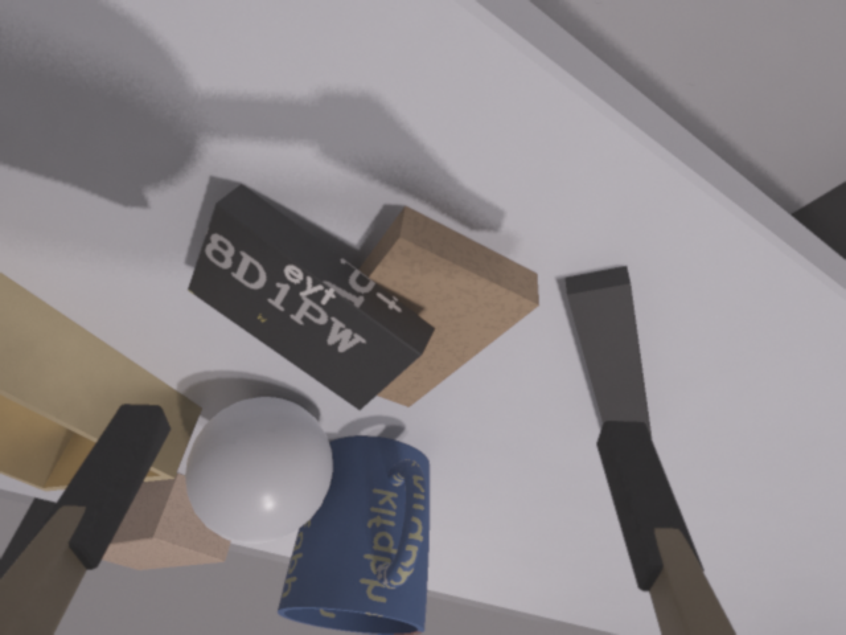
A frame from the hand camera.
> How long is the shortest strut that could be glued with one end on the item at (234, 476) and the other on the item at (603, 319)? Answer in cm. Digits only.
12
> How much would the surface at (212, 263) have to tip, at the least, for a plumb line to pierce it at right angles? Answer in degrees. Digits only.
18
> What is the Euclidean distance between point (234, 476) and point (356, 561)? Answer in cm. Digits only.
7
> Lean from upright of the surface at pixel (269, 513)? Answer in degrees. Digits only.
51
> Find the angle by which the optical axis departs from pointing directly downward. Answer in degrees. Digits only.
52
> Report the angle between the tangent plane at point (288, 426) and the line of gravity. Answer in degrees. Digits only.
17
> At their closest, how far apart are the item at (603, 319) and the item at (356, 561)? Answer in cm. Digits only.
9
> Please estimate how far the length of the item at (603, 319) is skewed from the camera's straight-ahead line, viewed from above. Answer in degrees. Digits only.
26
